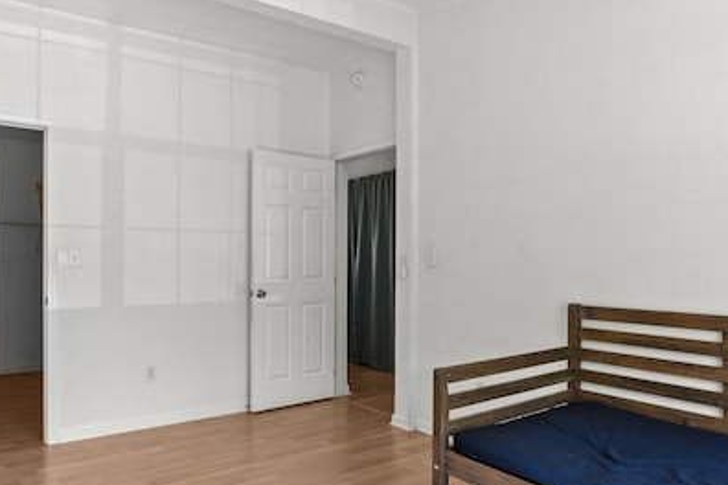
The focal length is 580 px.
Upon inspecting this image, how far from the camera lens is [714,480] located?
2.01m

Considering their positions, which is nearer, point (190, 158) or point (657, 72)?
point (657, 72)

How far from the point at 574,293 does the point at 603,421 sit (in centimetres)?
79

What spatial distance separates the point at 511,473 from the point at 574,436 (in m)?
0.40

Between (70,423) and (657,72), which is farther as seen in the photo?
(70,423)

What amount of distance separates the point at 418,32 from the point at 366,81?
2.28ft

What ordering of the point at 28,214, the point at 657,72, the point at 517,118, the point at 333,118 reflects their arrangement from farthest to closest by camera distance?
the point at 28,214 → the point at 333,118 → the point at 517,118 → the point at 657,72

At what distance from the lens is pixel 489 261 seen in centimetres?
363

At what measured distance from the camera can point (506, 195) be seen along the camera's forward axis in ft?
11.7

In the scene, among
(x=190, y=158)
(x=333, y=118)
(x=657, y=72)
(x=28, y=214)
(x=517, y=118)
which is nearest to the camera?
(x=657, y=72)

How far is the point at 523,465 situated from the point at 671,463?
0.51m

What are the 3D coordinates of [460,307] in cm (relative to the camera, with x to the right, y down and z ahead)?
(60, 42, 377)

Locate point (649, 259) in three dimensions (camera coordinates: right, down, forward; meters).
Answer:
(1.39, 0.09, 3.00)

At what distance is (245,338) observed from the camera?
4.45 m

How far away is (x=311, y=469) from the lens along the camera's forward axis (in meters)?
3.22

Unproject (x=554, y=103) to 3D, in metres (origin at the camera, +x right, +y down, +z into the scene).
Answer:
(1.04, -0.77, 3.38)

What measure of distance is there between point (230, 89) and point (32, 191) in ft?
9.88

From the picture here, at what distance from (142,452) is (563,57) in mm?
3357

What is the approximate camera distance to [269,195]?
4.52 meters

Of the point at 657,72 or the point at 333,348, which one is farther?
the point at 333,348

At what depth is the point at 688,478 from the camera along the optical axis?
2.01 metres

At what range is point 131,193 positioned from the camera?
3.89 meters

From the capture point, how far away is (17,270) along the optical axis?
583 centimetres
